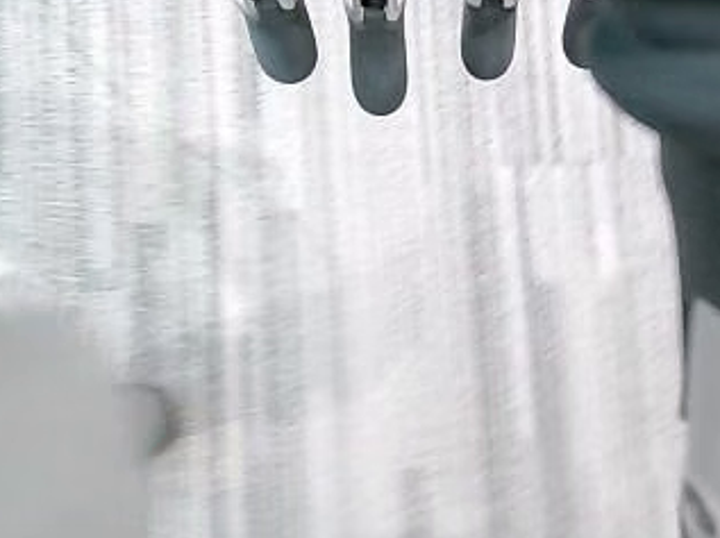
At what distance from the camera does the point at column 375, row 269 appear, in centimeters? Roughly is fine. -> 55 cm
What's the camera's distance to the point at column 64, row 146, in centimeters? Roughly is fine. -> 51 cm
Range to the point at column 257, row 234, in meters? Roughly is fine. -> 0.54 m
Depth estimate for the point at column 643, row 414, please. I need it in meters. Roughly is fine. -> 0.60 m
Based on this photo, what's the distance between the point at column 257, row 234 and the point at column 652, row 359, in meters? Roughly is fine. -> 0.37 m
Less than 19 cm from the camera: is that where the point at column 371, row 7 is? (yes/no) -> yes
